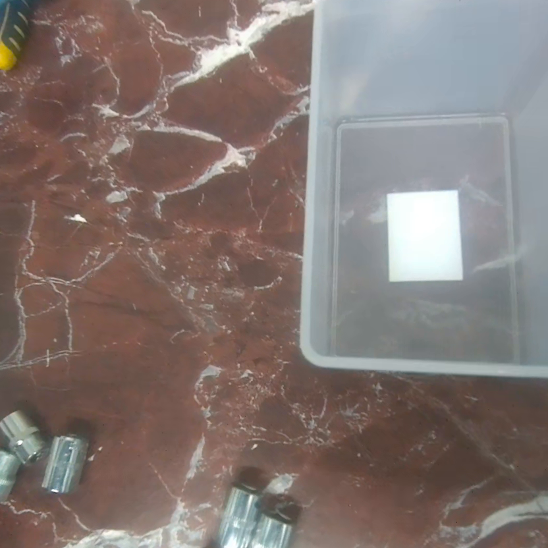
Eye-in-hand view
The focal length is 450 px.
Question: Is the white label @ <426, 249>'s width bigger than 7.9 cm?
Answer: no

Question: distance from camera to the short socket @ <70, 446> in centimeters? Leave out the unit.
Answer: 22.7

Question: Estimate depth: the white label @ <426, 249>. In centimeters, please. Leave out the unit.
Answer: 22.9

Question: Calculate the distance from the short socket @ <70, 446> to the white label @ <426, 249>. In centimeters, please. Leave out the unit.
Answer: 20.5

